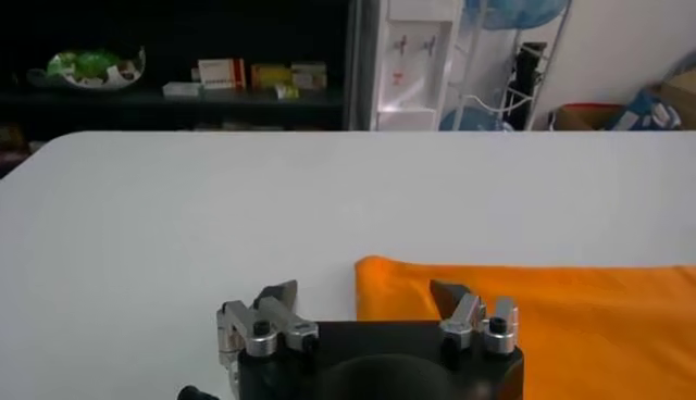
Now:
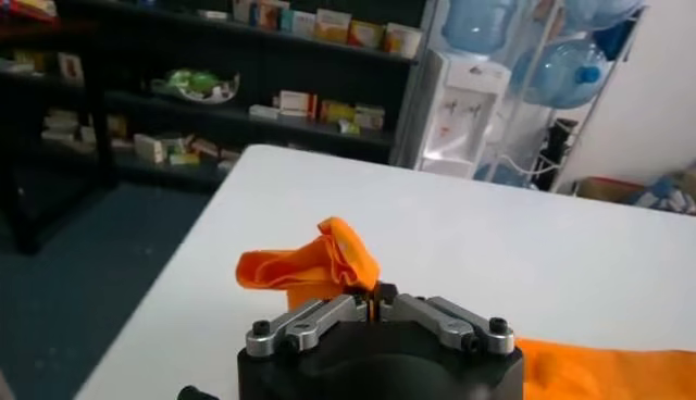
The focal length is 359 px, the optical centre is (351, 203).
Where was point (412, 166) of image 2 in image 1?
[368, 126]
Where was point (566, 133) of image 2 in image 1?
[535, 58]
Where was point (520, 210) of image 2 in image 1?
[506, 168]
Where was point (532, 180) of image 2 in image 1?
[504, 119]
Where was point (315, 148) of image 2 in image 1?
[257, 123]
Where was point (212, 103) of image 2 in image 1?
[113, 89]
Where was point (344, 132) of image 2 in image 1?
[281, 98]
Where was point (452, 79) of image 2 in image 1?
[396, 12]
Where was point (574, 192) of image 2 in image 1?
[551, 125]
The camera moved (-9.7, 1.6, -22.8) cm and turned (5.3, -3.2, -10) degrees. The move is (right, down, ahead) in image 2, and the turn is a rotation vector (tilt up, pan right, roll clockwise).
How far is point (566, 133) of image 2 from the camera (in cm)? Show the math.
In image 1: (535, 58)
Lens distortion: small
With the camera's turn undone = (535, 58) rotated by (-5.3, 3.2, 10) degrees = (575, 127)
Shift in x = 575 − 566 = 9 px, too small to triangulate
Estimated depth ≈ 176.9 cm
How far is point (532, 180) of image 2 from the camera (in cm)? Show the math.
In image 1: (504, 119)
Lens distortion: small
With the camera's turn undone = (504, 119) rotated by (-5.3, 3.2, 10) degrees = (536, 181)
Shift in x = 536 − 532 = 4 px, too small to triangulate
Estimated depth ≈ 193.8 cm
